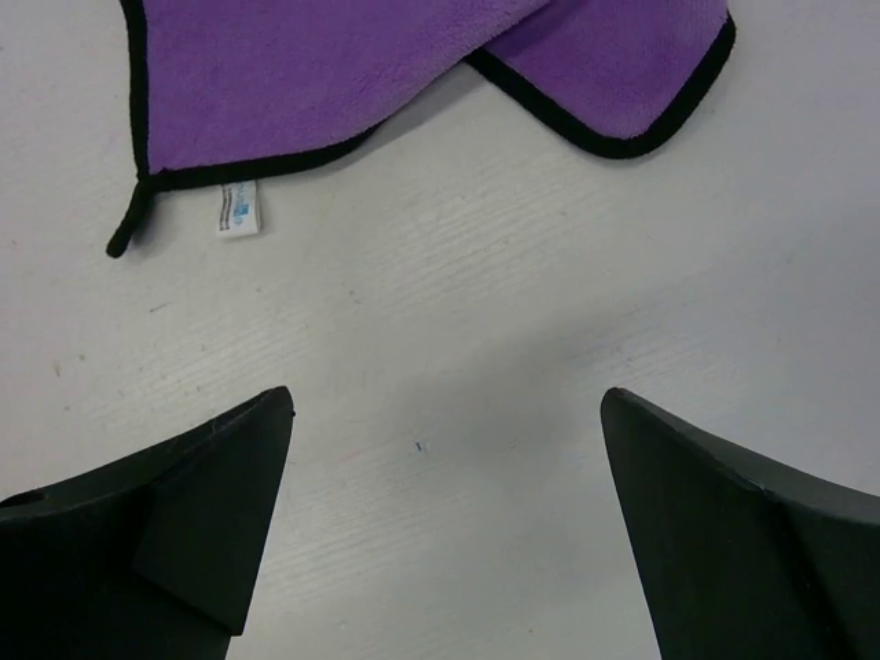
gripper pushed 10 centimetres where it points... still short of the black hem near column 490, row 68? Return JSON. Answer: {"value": true}
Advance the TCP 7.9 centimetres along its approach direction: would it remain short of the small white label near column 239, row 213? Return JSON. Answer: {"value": true}
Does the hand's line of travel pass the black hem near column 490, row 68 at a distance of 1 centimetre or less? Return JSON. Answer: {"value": false}
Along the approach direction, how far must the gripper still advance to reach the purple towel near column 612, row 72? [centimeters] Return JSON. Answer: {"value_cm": 14.1}
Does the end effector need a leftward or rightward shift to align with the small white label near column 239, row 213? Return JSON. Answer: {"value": "left"}
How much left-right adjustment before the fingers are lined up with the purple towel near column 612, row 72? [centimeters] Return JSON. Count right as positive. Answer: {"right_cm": 6.7}
